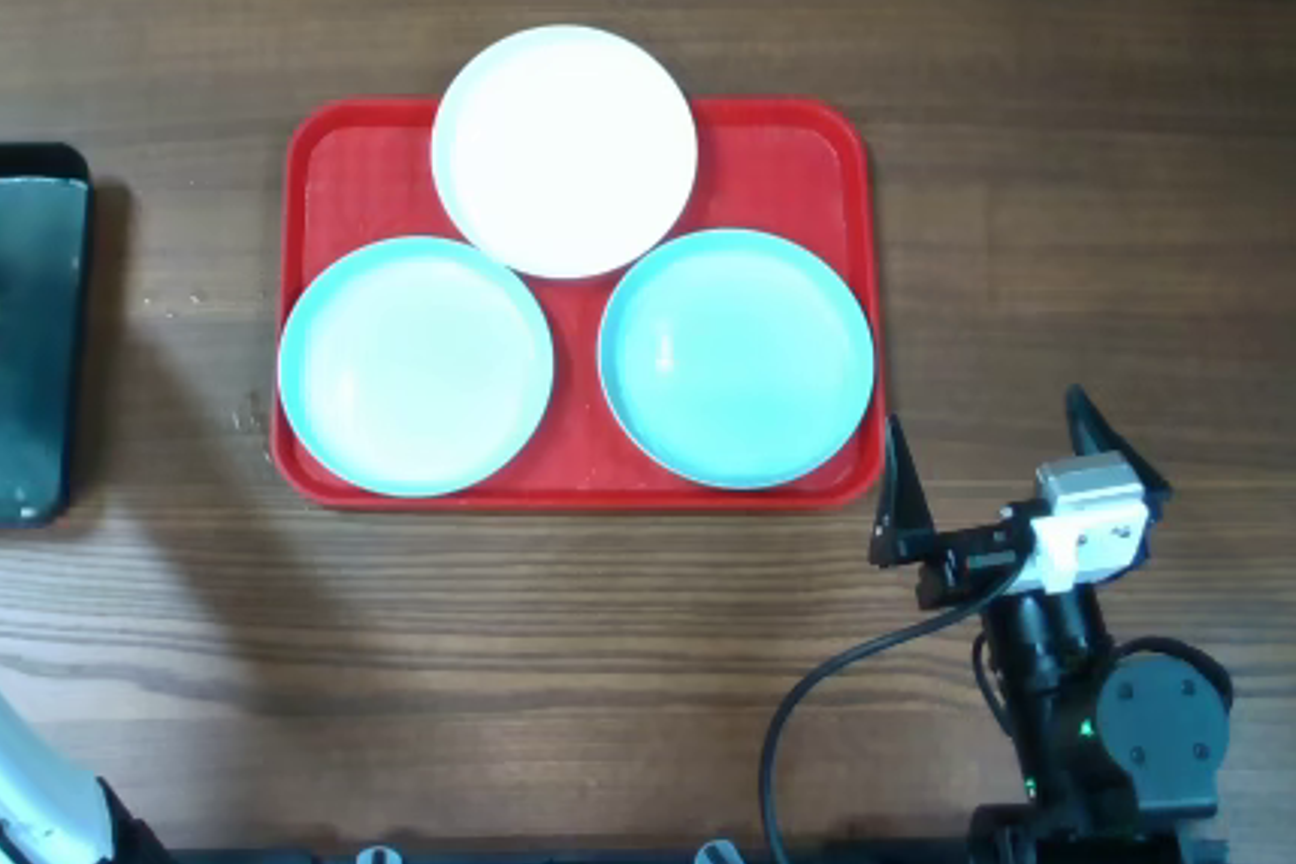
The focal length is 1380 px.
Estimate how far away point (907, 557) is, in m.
0.710
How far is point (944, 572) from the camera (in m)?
0.686
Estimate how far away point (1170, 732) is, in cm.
58.5
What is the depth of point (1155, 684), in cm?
59.3
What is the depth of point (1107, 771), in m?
0.605
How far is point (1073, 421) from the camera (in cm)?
74.3
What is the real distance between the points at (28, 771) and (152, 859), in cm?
10.2
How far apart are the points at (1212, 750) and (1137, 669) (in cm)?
4.3
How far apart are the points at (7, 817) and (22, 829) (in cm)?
1.3
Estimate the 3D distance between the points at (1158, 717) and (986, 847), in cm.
15.5
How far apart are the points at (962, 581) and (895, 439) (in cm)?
8.5
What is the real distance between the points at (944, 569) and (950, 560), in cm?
0.6
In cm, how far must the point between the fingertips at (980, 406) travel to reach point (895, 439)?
5.6
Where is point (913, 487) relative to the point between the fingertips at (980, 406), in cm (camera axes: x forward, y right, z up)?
-4.0, -4.8, -4.1
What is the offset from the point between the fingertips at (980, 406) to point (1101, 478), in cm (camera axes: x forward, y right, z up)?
-0.4, 6.4, -3.9
